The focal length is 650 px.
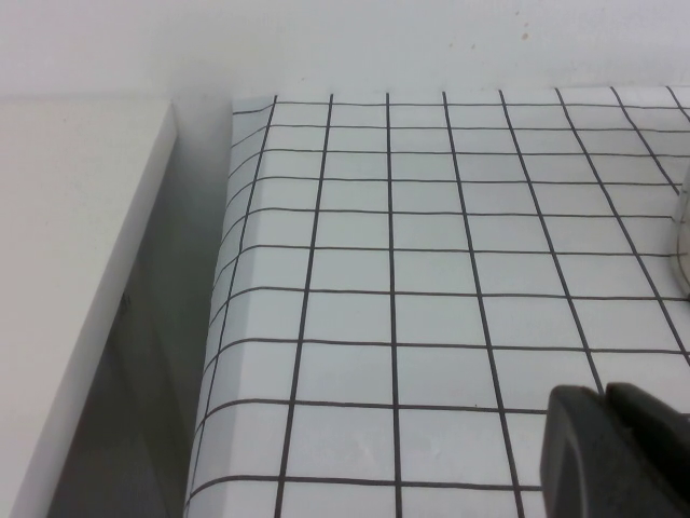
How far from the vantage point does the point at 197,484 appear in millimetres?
276

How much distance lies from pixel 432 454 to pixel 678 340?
0.149m

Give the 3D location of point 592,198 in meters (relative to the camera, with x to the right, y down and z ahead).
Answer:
(0.165, -0.046, 0.430)

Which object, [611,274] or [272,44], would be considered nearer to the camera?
[611,274]

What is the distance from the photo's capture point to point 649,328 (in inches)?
13.33

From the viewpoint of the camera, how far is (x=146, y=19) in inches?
19.77

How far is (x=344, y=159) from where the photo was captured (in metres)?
0.466

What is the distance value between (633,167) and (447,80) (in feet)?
0.545

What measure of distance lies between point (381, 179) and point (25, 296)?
230mm

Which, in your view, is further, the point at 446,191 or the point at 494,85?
the point at 494,85

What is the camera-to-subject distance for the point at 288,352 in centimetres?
32.4

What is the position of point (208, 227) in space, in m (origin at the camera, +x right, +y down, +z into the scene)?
(-0.127, -0.039, 0.624)

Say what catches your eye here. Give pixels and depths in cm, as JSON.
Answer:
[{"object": "white ledge", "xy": [76, 270], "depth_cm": 37.4}]

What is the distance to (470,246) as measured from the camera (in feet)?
1.276

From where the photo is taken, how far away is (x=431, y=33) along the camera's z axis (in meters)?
0.518

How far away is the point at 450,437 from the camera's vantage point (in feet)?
0.942

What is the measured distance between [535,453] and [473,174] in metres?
0.223
